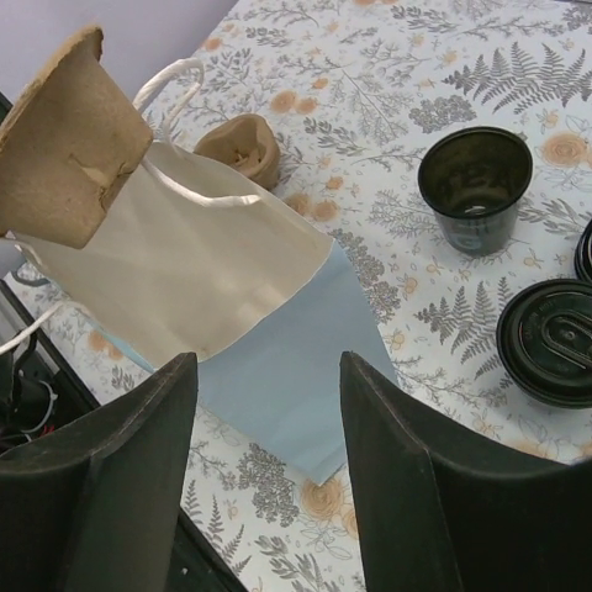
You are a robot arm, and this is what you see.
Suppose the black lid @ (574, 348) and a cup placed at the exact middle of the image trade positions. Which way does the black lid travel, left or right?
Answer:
left
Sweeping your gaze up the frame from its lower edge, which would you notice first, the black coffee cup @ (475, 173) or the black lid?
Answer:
the black lid
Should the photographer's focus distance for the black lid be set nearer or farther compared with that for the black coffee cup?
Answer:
nearer
